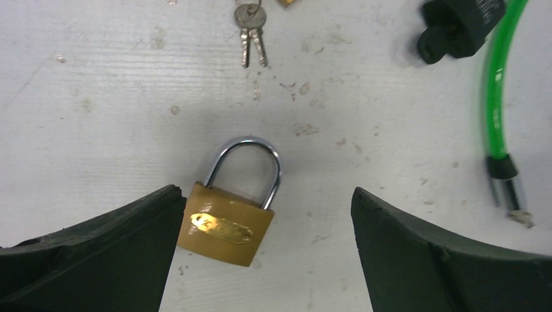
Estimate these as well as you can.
If I exchange the positions of the brass padlock at x=226, y=221 and the small black padlock at x=461, y=19, which way does the brass padlock at x=226, y=221 travel in this photo, left or right?
Right.
If a person described the brass padlock at x=226, y=221 as being to the left of the small black padlock at x=461, y=19 here, did they make an error?
No.
A scan reads the image's pixels row by row starting from the top. Which does it reach first, the brass padlock at x=226, y=221 or the small black padlock at x=461, y=19?
The small black padlock.
Which of the brass padlock at x=226, y=221 or the small black padlock at x=461, y=19 would a wiper moving upward from the image's bottom border reach sooner?
The brass padlock.
